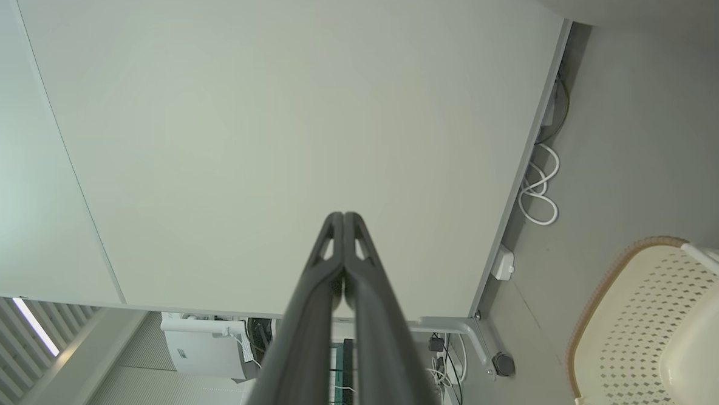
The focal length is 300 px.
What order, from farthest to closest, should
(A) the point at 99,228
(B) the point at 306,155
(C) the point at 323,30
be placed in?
(A) the point at 99,228 → (B) the point at 306,155 → (C) the point at 323,30

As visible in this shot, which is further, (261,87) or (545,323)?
(545,323)

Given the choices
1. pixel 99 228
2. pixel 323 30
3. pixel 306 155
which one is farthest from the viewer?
pixel 99 228

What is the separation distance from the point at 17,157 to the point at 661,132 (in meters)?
1.415

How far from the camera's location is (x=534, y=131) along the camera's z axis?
71.9 centimetres

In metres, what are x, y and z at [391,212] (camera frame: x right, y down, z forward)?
(0.085, 0.027, 0.812)

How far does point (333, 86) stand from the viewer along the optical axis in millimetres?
655

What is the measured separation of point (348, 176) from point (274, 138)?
202 millimetres

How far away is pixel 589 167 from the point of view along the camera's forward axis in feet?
2.086

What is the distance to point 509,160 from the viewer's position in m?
0.753

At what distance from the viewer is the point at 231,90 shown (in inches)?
25.50

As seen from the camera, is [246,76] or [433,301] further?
[433,301]

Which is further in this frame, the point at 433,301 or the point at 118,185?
the point at 433,301

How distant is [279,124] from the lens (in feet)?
2.262

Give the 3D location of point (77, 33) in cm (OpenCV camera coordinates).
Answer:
(-59.6, -35.8, 56.8)

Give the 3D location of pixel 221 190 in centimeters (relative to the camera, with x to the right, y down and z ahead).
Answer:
(-36.5, -3.2, 76.2)

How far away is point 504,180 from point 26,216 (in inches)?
53.48

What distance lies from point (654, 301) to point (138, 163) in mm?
1048

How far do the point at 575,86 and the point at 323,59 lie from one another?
57.6 centimetres

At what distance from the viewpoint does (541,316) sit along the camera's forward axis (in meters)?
0.766

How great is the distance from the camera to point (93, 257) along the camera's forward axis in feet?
2.799

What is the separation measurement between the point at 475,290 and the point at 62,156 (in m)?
1.236

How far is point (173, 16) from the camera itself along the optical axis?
572 mm
